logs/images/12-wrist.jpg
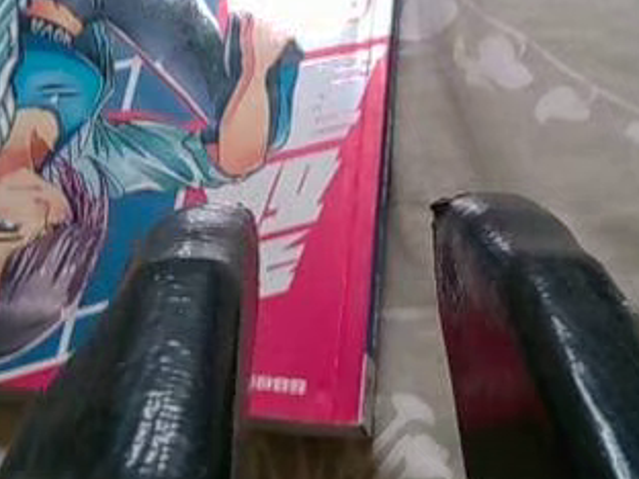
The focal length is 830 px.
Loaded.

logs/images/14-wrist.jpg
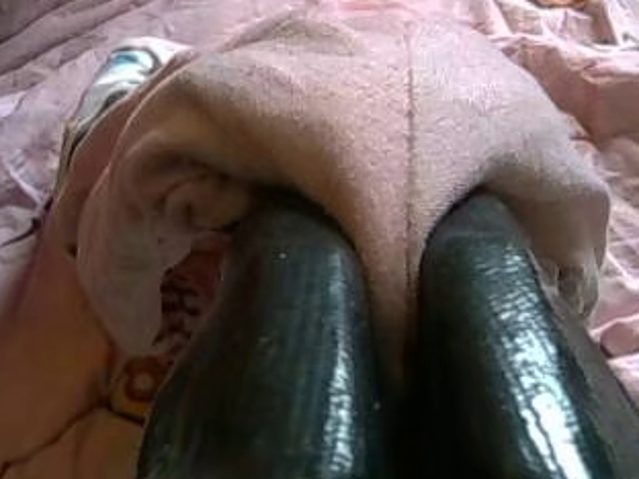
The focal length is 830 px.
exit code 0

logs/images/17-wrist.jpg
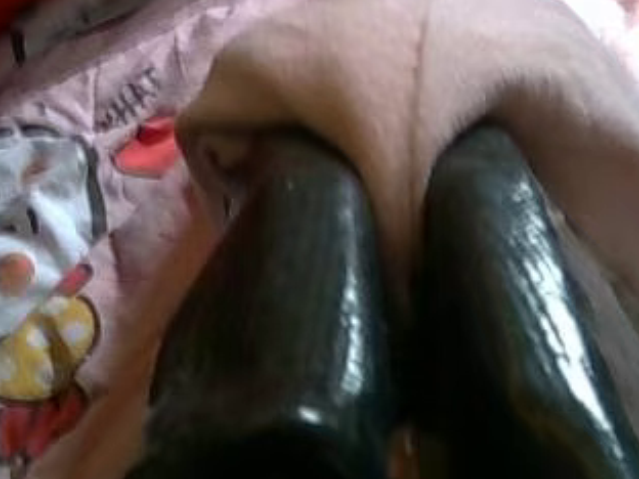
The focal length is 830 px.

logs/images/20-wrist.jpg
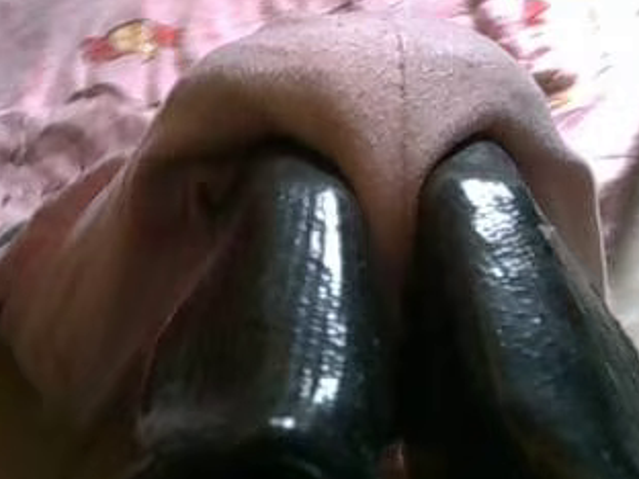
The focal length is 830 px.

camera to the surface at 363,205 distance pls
2.8 in.
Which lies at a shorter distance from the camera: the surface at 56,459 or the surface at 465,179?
The surface at 465,179.
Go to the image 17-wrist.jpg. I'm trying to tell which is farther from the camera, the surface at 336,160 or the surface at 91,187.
The surface at 91,187.
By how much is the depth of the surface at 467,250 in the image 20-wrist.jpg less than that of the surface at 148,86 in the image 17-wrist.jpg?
22.1 in.
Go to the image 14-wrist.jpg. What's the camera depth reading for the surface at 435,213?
2.9 in.
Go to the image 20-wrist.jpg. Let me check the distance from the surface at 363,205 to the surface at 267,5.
37.9 in.
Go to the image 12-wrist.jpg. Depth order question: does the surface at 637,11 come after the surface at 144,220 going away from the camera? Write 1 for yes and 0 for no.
1
